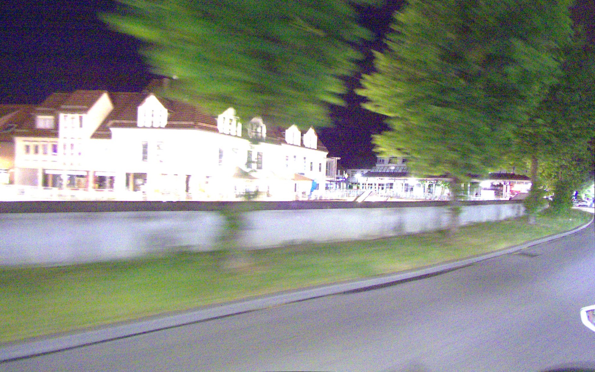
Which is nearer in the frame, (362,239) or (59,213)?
(59,213)

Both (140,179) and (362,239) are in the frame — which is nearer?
(362,239)

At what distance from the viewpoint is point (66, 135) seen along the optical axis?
107 ft

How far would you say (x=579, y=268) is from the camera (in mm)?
5988

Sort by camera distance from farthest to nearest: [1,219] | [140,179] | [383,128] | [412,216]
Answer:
[140,179], [412,216], [383,128], [1,219]

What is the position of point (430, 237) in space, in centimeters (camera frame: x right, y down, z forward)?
(374, 135, 874)

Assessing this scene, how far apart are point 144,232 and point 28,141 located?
3950 centimetres

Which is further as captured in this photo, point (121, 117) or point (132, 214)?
point (121, 117)

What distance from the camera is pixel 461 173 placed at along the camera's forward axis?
9.25 m

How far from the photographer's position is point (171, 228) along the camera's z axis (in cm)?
607

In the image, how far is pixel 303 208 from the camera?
7801 mm

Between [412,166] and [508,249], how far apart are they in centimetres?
369

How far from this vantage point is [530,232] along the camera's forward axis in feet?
32.5

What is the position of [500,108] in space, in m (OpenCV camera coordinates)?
(5.18, -1.99, 7.91)

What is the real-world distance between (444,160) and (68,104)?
37213mm

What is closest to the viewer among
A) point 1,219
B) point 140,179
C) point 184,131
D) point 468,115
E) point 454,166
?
point 1,219

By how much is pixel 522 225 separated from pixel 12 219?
15.0 meters

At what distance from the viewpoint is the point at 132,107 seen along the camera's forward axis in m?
32.9

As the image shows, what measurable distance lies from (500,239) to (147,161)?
1234 inches

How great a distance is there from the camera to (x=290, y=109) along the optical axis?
464 centimetres

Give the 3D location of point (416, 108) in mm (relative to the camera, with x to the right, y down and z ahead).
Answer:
(2505, -1641, 6569)

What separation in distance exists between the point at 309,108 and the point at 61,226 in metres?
4.54

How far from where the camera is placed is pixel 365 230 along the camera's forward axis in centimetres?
910
